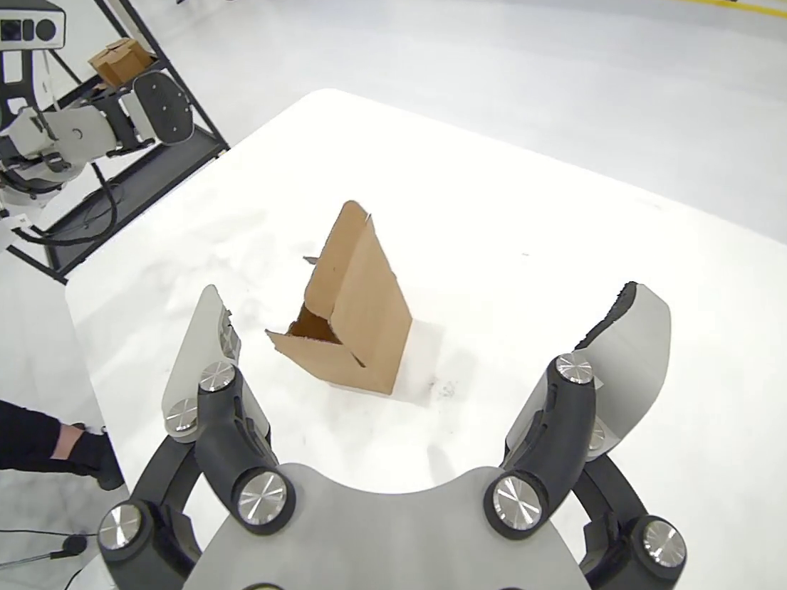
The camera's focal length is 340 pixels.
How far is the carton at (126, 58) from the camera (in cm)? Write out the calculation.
True size ≈ 16.6 cm
Edges: (101, 77), (142, 46)
Size in pixels = √((142 − 101)² + (77 − 46)²) = 51 px
Distance from the camera = focal length × true size ÷ size in pixels = 340 × 16.6 ÷ 51 = 110.7 cm
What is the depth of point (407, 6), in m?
2.424
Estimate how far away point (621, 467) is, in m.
0.240
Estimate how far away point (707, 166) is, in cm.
107.9
